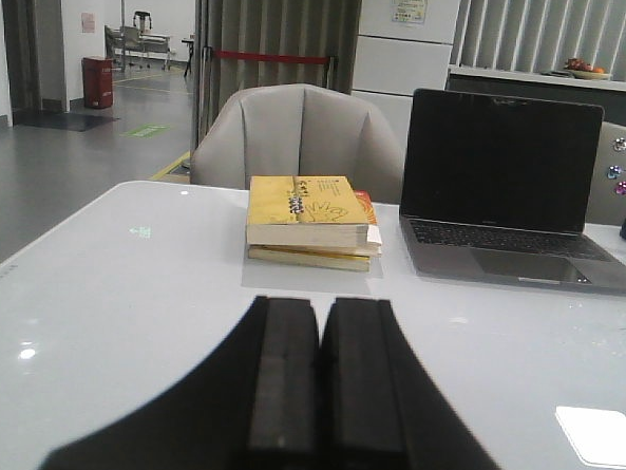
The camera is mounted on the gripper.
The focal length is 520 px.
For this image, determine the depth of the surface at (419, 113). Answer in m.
0.790 m
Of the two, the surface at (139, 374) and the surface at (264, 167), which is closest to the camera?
the surface at (139, 374)
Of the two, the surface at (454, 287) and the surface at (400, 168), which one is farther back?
the surface at (400, 168)
